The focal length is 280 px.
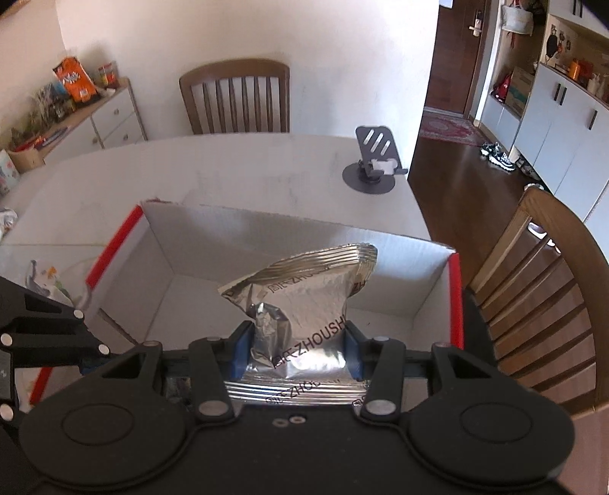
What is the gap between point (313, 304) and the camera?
13.2cm

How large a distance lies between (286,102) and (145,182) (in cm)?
74.4

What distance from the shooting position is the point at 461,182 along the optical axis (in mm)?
1654

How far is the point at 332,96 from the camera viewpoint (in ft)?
3.346

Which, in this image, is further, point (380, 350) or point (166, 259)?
point (166, 259)

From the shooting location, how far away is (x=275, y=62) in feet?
2.797

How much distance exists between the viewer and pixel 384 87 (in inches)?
37.68

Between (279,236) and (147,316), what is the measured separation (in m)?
0.169

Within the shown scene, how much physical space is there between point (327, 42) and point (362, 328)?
1.055m

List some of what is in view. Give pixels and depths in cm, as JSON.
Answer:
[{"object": "grey phone stand", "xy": [375, 160], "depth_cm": 36.1}, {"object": "white table", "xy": [267, 168], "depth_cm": 43.9}, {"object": "crumpled silver foil packet", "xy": [305, 301], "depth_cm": 13.2}]

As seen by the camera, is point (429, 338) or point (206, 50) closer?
point (429, 338)

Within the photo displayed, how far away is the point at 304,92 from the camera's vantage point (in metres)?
1.015

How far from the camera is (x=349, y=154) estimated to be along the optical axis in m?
0.462

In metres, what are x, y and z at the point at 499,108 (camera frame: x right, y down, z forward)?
(1.806, -1.368, 1.794)

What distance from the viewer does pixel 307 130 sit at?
115.4 cm

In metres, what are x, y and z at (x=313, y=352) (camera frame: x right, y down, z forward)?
(0.007, 0.042, 0.124)

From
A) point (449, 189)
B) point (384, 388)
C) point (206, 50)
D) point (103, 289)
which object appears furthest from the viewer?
point (449, 189)

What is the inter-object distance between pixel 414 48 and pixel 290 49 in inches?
19.13
